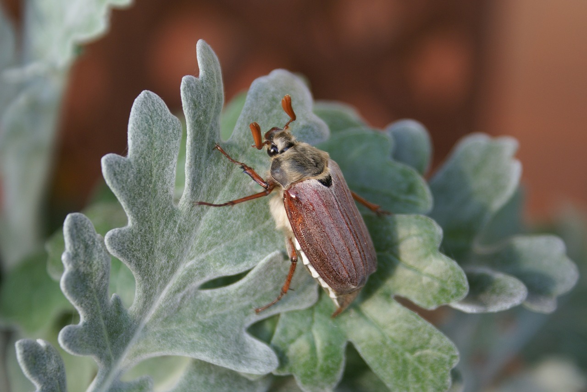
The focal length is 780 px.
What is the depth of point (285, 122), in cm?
11.0
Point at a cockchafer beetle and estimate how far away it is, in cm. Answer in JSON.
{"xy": [312, 213], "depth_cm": 11.7}
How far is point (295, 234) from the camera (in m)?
0.11
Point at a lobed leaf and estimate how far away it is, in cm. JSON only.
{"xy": [185, 241], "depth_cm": 10.4}
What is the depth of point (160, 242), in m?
0.10
